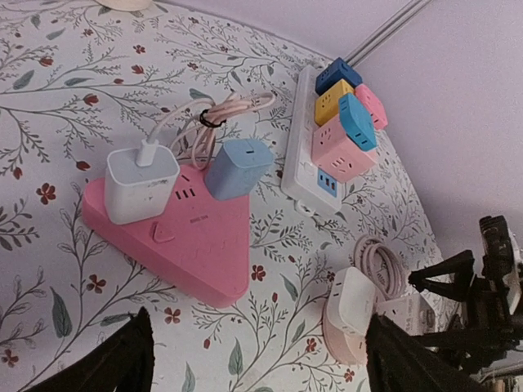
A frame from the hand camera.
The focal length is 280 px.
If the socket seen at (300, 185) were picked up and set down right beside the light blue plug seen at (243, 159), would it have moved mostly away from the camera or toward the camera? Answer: Toward the camera
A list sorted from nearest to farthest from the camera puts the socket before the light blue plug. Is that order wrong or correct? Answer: Wrong
